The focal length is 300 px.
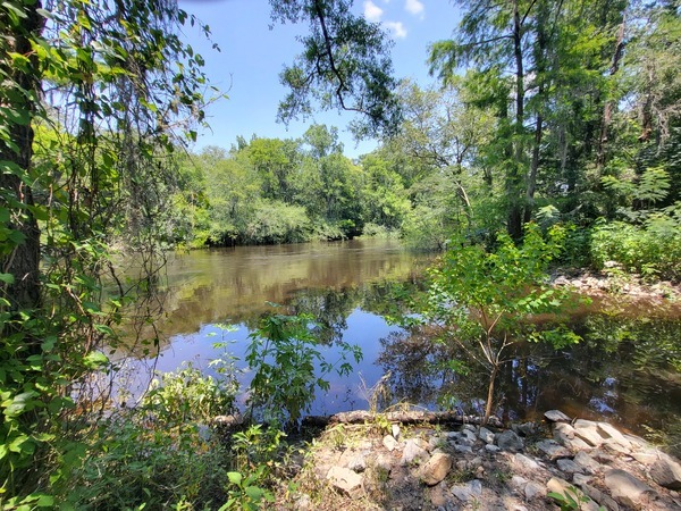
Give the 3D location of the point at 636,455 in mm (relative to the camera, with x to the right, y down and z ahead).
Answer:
(2477, 1678, 2500)

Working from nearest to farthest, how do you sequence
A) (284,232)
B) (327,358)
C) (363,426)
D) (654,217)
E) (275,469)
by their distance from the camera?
(275,469) < (363,426) < (327,358) < (654,217) < (284,232)

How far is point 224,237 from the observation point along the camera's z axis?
26.7m

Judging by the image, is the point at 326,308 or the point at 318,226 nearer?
the point at 326,308

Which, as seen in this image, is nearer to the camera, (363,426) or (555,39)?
(363,426)

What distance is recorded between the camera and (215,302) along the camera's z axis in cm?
879

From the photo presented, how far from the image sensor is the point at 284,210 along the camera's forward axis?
1204 inches

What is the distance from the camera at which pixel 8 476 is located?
116 cm

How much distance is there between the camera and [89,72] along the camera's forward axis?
4.18 ft

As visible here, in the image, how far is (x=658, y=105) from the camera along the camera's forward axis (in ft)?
31.8

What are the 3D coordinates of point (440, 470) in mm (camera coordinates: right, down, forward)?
(769, 1647, 2285)

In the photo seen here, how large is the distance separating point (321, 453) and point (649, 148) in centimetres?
1403

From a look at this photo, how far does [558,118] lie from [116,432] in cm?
1180

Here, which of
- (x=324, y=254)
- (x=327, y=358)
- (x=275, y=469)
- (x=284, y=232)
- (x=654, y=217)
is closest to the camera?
(x=275, y=469)

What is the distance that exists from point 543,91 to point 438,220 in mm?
6979

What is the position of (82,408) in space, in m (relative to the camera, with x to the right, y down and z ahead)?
(-1.44, 0.85, 1.67)

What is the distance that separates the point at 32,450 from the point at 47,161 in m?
1.15

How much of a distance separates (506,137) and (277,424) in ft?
35.1

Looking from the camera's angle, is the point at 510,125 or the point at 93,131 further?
the point at 510,125

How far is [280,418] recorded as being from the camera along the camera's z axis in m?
3.27

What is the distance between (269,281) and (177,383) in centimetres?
846

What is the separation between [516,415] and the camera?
358cm

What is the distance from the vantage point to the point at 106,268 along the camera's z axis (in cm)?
169
